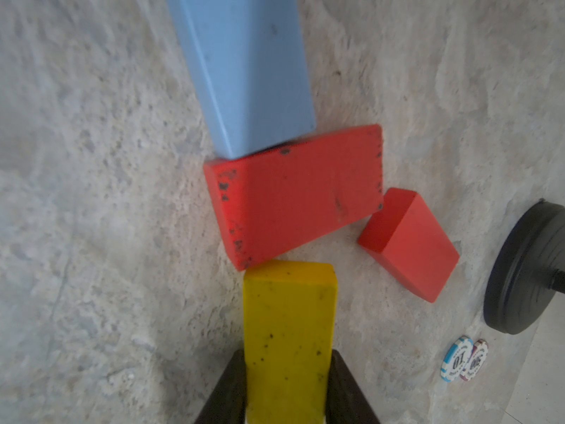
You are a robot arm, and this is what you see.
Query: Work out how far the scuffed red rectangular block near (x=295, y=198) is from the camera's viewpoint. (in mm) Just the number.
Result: 73
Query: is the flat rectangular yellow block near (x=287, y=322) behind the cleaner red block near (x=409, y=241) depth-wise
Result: No.
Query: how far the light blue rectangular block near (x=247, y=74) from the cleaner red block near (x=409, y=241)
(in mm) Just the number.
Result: 90
